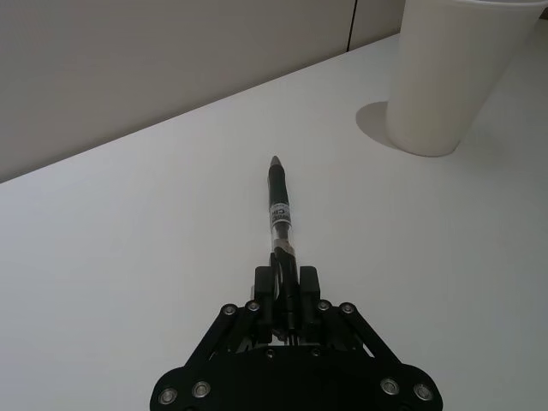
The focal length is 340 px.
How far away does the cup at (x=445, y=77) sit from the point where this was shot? Approximately 228 millimeters
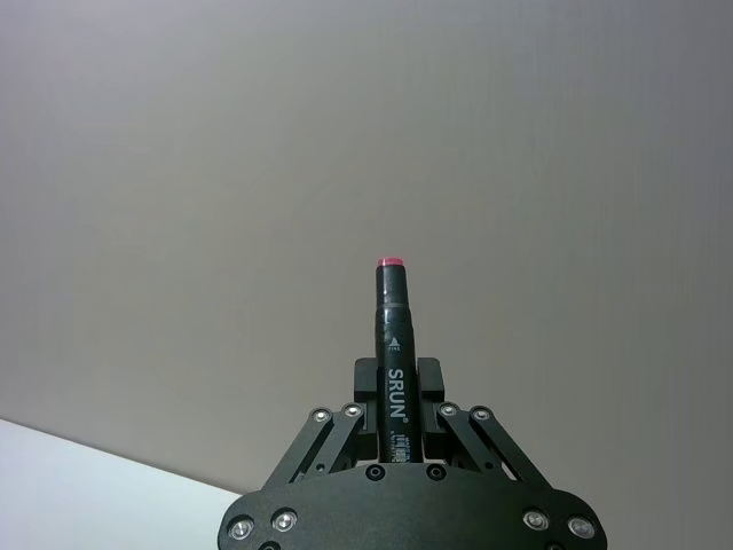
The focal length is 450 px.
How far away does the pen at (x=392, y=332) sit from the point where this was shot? Approximately 170 millimeters
